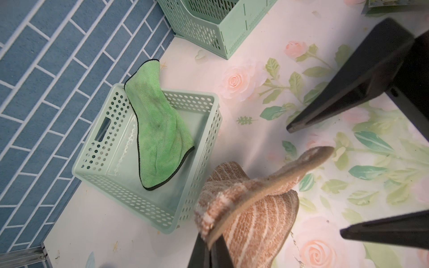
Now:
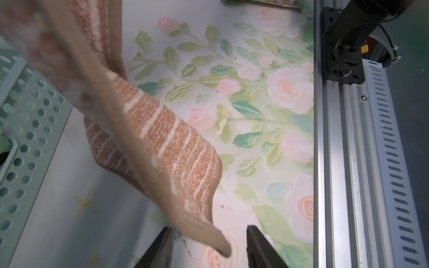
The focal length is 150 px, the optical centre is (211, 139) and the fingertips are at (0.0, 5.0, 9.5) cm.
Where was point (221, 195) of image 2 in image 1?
[328, 212]
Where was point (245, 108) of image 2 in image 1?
[371, 140]
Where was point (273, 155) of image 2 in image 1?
[397, 194]
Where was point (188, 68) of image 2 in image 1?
[312, 94]
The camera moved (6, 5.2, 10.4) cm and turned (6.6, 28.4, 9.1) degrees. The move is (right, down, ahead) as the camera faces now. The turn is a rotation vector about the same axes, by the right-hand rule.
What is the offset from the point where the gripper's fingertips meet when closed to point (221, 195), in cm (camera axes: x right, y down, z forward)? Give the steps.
Match in image 1: (328, 212)
Lens distortion: small
Without the rotation = (328, 212) rotated by (-6.6, -28.4, -9.1) degrees = (248, 204)
Disparity in x = 248 - 221 = 27 px
Pixels from centre = 248 - 211 = 37 px
Depth = (focal length * move right - pixels from centre * move ahead) / disparity = (150 * 6 - 37 * 10.4) / 27 = (900 - 384.8) / 27 = 515.2 / 27 = 19.1 cm
Right of the camera ~ 1.3 cm
Down from the camera ~ 6.7 cm
Offset = (right, down, depth) - fingertips = (1.3, 6.7, 19.1) - (0.0, 5.0, 9.5) = (1.3, 1.7, 9.6) cm
Is that point where the fingertips would close? no
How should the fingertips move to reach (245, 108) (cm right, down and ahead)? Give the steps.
Match in image 1: (371, 140)
Lens distortion: small, but non-square pixels can throw off triangulation
Depth ~ 24.2 cm
Right of the camera ~ 5.5 cm
Down from the camera ~ -4.7 cm
Offset = (right, down, depth) - fingertips = (5.5, -4.7, 24.2) - (0.0, 5.0, 9.5) = (5.5, -9.7, 14.7) cm
Is that point where the fingertips would close? no
